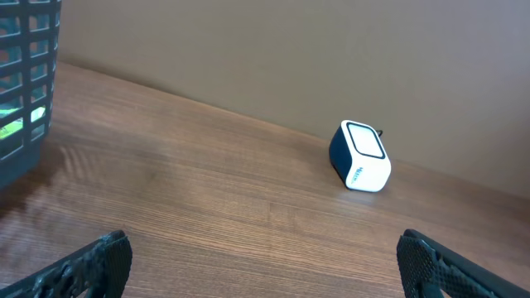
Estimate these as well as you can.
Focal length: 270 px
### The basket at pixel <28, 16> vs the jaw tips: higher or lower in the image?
The basket at pixel <28, 16> is higher in the image.

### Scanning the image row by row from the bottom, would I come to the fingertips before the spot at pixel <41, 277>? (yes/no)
No.

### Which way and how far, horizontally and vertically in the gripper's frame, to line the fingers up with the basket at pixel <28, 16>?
Move 0.19 m left and 0.07 m up.

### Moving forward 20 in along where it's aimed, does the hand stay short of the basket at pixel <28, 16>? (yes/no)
no

